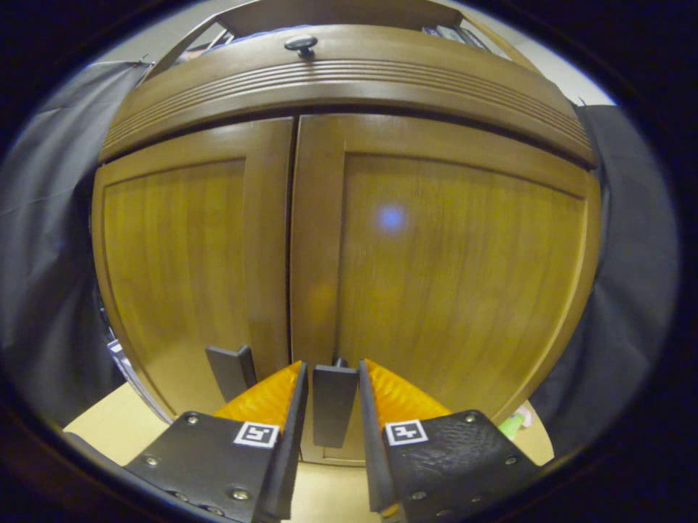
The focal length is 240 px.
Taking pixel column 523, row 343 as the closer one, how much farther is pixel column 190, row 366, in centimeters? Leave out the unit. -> 3.2
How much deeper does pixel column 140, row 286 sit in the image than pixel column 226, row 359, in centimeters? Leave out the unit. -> 2.6
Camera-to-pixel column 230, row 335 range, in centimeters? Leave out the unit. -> 17.3
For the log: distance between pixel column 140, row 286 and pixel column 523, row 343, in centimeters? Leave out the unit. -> 38.1
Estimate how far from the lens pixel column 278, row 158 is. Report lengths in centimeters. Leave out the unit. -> 13.0
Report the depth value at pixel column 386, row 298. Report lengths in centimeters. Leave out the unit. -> 15.5
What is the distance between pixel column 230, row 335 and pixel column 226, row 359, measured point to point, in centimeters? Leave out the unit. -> 3.5
